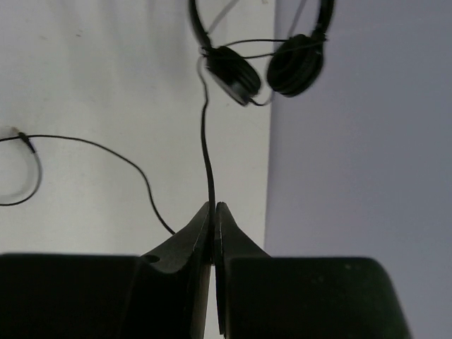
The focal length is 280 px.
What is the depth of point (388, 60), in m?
0.52
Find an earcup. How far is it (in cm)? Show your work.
Position in the image: (234, 74)
Edge pixels: (210, 50), (255, 95)
Apparent size = √((255 − 210)² + (95 − 50)²) = 64 px
Real size ≈ 6.8 cm
Depth = focal length × real size ÷ apparent size = 280 × 6.8 ÷ 64 = 29.8 cm
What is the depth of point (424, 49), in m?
0.49
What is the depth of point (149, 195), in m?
0.44
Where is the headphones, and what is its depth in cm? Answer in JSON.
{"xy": [295, 65], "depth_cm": 30.4}
